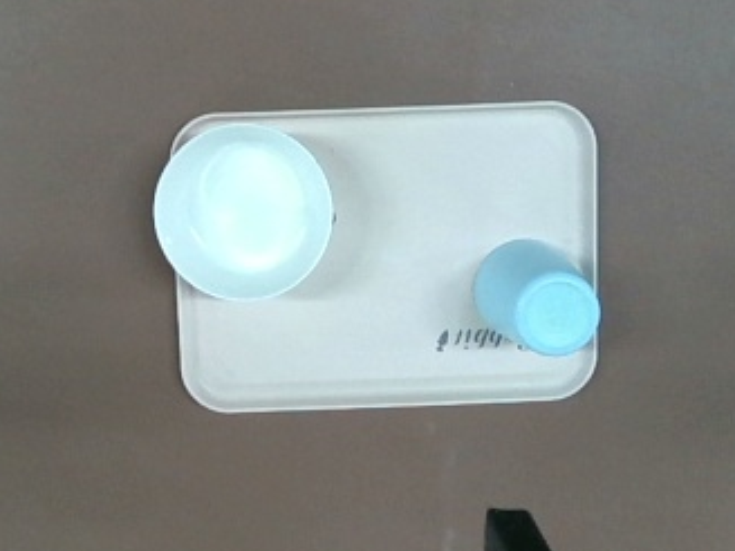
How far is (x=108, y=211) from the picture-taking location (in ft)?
2.031

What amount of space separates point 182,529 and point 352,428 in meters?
0.151

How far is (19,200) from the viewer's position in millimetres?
612

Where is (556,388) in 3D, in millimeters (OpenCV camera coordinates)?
(139, 83, 671)

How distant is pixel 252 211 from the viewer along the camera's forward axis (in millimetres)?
609

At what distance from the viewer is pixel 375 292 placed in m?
0.647

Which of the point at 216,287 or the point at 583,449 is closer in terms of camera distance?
the point at 216,287

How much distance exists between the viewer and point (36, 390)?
638mm

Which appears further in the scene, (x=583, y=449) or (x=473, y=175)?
(x=583, y=449)

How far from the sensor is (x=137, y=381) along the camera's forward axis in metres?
0.644

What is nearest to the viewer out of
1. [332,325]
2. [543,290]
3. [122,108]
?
[543,290]

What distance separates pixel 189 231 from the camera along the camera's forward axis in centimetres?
59.4

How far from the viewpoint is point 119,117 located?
1.992ft

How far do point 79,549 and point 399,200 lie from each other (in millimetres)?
360

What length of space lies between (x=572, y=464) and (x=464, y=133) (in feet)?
0.868

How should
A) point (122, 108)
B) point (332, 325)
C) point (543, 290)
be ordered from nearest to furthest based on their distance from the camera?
point (543, 290)
point (122, 108)
point (332, 325)

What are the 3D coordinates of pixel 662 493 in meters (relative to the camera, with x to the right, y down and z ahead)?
(0.222, 0.164, 0.697)

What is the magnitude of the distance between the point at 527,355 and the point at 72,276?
13.44 inches

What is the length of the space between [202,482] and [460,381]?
0.208 metres

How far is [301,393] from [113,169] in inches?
8.50

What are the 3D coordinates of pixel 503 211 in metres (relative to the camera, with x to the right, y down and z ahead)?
(0.098, -0.048, 0.644)

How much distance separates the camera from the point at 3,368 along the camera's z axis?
63.3 cm

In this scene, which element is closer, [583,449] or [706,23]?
[706,23]
